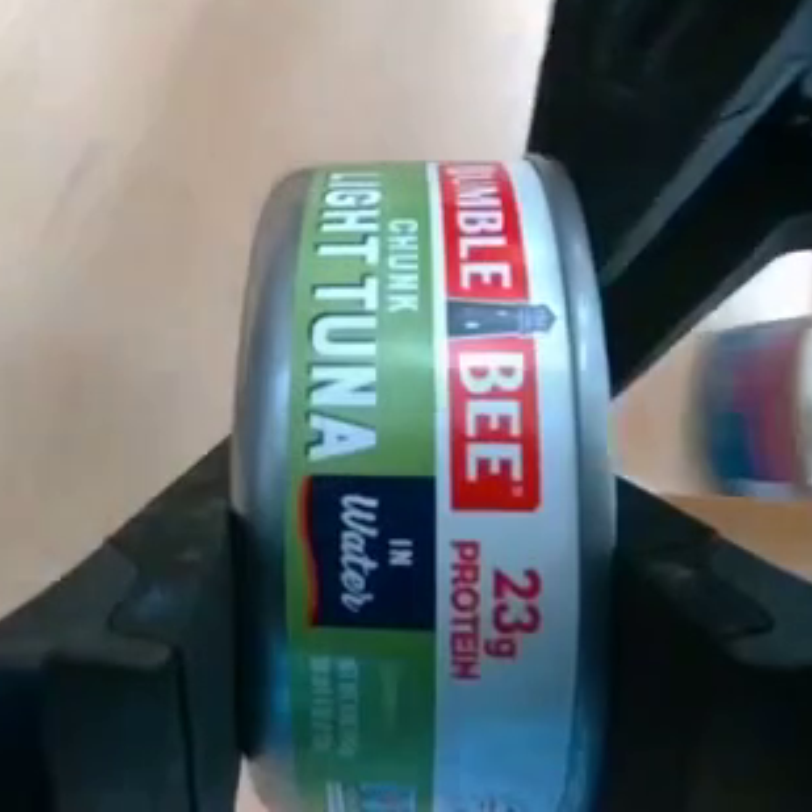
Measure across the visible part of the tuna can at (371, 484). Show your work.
Actual size ≈ 3.5 cm
Edges: (232, 484), (613, 484)
Apparent size = 613 − 232 = 381 px
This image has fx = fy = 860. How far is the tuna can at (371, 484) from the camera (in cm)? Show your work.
Depth = focal length × actual size ÷ apparent size = 860 × 3.5 ÷ 381 = 7.9 cm
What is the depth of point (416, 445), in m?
0.077
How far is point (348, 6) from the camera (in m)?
0.235
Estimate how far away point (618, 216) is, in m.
0.126
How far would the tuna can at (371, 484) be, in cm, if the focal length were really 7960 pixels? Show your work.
Depth = focal length × actual size ÷ apparent size = 7960 × 3.5 ÷ 381 = 73.1 cm
